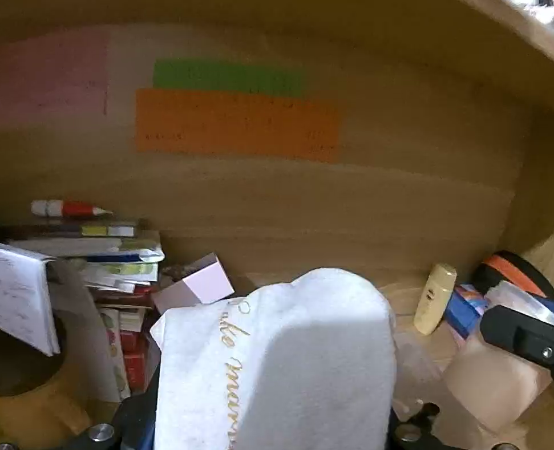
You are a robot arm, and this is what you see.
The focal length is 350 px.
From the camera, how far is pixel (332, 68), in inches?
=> 13.0 in
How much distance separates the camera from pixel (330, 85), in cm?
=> 33.8 cm
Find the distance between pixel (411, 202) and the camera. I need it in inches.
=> 16.4 in
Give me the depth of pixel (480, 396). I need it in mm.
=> 140 mm
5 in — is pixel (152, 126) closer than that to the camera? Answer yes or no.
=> No
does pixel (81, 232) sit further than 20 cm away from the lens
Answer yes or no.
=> Yes
